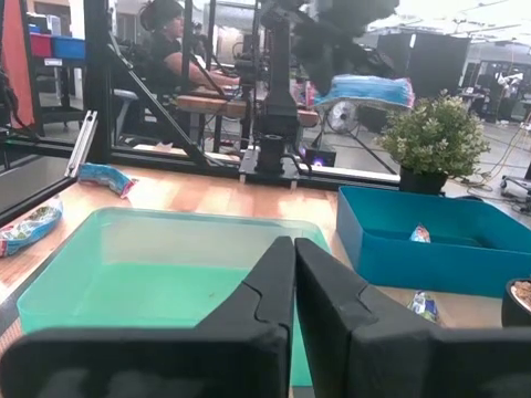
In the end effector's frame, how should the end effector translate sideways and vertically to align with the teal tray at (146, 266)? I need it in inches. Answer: Go 5.8 inches to the left and 6.6 inches down.
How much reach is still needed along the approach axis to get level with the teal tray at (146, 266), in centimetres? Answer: Estimated 27.4 centimetres.
